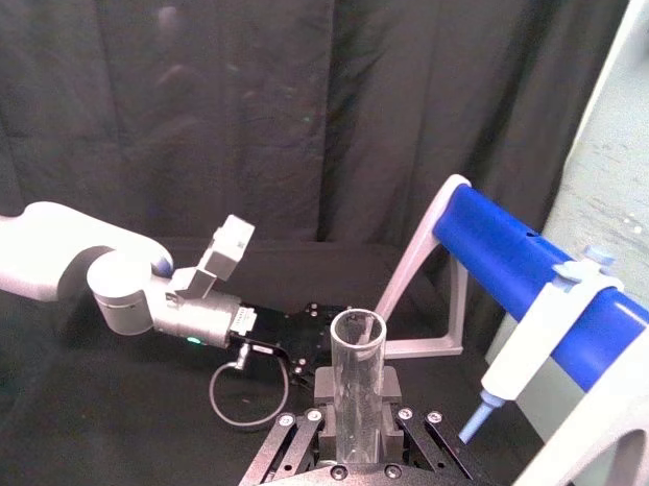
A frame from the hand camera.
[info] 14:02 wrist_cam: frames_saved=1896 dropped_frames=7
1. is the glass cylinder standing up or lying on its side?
standing upright
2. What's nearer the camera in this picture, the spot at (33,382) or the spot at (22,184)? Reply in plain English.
Of the spot at (33,382) and the spot at (22,184), the lower depth value goes to the spot at (33,382).
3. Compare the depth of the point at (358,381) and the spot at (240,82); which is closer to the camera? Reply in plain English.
Between the point at (358,381) and the spot at (240,82), the one that comes first in depth is the point at (358,381).
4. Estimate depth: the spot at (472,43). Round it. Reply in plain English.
From where the picture was taken, the spot at (472,43) is about 76 centimeters away.
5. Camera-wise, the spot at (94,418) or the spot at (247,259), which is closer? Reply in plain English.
Of the spot at (94,418) and the spot at (247,259), nearest the camera position is the spot at (94,418).
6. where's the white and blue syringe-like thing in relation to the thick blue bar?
it's attached to the side of the blue bar.
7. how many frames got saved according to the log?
1896 frames
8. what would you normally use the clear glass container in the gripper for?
holding liquids or samples
